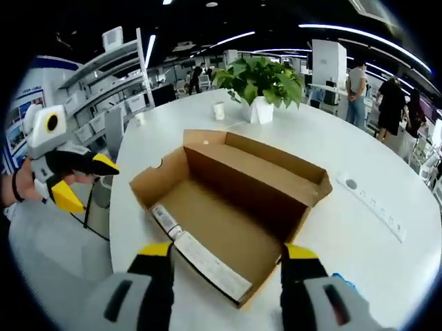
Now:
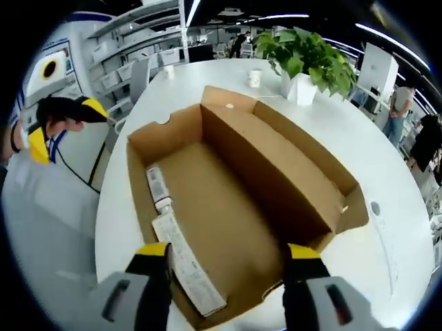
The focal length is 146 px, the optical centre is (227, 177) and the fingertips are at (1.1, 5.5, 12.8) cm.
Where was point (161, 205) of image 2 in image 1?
[174, 232]
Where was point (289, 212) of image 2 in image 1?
[275, 209]
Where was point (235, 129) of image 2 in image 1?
[217, 159]
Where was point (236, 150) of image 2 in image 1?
[222, 176]
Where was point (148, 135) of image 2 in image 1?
[147, 179]
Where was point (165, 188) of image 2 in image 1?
[173, 219]
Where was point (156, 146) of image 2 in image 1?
[154, 188]
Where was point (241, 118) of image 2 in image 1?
[218, 150]
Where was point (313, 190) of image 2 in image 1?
[288, 187]
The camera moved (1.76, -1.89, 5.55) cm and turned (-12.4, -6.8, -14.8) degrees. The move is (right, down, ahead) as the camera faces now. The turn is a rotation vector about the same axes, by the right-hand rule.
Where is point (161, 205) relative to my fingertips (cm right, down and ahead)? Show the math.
Same point in image 1: (174, 232)
Lens distortion: small
Without the rotation = (174, 232) rotated by (12.4, 6.8, 14.8) degrees = (187, 185)
Disparity in x = 187 - 161 = 26 px
Pixels from centre = 187 - 227 = -40 px
Depth = (focal length * move right - pixels from centre * move ahead) / disparity = (146 * 1.76 - (-40) * 5.55) / 26 = (256.96 - (-222)) / 26 = 478.96 / 26 = 18.4 cm
Right of the camera: about -9.0 cm
Down from the camera: about 3.8 cm
Offset = (right, down, depth) - fingertips = (-9.0, 3.8, 18.4) - (1.1, 5.5, 12.8) = (-10.1, -1.7, 5.6) cm
Between the fingers? no
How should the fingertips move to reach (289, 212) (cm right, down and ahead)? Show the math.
Same point in image 1: (275, 209)
Lens distortion: small
Without the rotation = (275, 209) rotated by (12.4, 6.8, 14.8) degrees = (287, 191)
Disparity in y = 191 - 212 = -21 px
Pixels from centre = 191 - 177 = 14 px
Depth = (focal length * move down - pixels from centre * move ahead) / disparity = (146 * (-1.89) - 14 * 5.55) / (-21) = (-275.94 - 77.7) / (-21) = -353.64 / (-21) = 16.8 cm
Right of the camera: about 7.8 cm
Down from the camera: about 4.4 cm
Offset = (right, down, depth) - fingertips = (7.8, 4.4, 16.8) - (1.1, 5.5, 12.8) = (6.7, -1.1, 4.0) cm
Between the fingers? no
